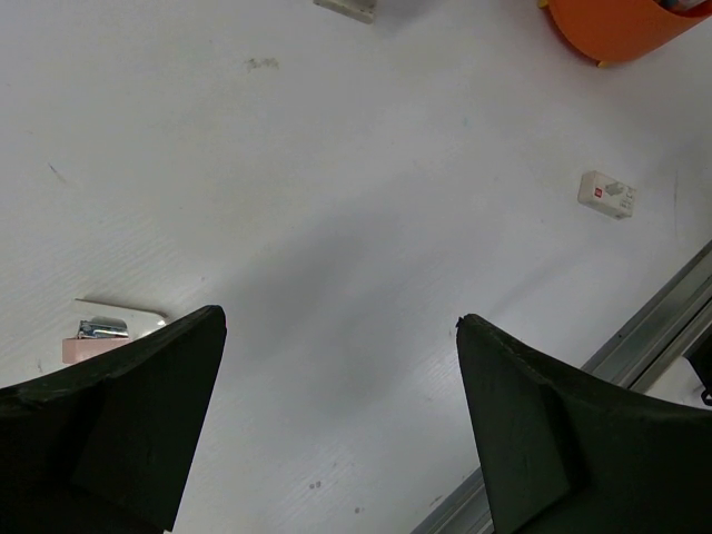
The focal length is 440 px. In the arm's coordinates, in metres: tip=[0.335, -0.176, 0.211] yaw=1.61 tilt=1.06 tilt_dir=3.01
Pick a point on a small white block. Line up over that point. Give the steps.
Small white block: pixel (602, 194)
Where the gripper would land: (275, 329)
Offset right in the image ≈ 0.308 m
Offset up in the image ≈ 0.134 m
Image right, in the arm's axes = (cos(yaw), sin(yaw)) = (cos(1.61), sin(1.61)) = (-0.039, 0.999)
Image up, in the arm's axes = (-sin(yaw), cos(yaw)) = (-0.999, -0.039)
Move = offset right × image right + offset up × image up = 0.308 × (-0.039, 0.999) + 0.134 × (-0.999, -0.039) = (-0.146, 0.302) m
Goal = tip + move = (0.335, -0.176) + (-0.146, 0.302) = (0.189, 0.126) m
Distance to move = √((-0.146)² + 0.302²) = 0.335 m
Lined up before moving (within 0.02 m)? 0.335 ≥ 0.02, so no
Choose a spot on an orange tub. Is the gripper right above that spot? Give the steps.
Orange tub: pixel (609, 30)
Where the gripper would land: (275, 329)
Offset right in the image ≈ 0.288 m
Offset up in the image ≈ 0.276 m
Image right, in the arm's axes = (cos(yaw), sin(yaw)) = (cos(1.61), sin(1.61)) = (-0.039, 0.999)
Image up, in the arm's axes = (-sin(yaw), cos(yaw)) = (-0.999, -0.039)
Move = offset right × image right + offset up × image up = 0.288 × (-0.039, 0.999) + 0.276 × (-0.999, -0.039) = (-0.287, 0.277) m
Goal = tip + move = (0.335, -0.176) + (-0.287, 0.277) = (0.048, 0.101) m
Distance to move = √((-0.287)² + 0.277²) = 0.399 m
Lined up (within 0.02 m)? 0.399 ≥ 0.02, so no
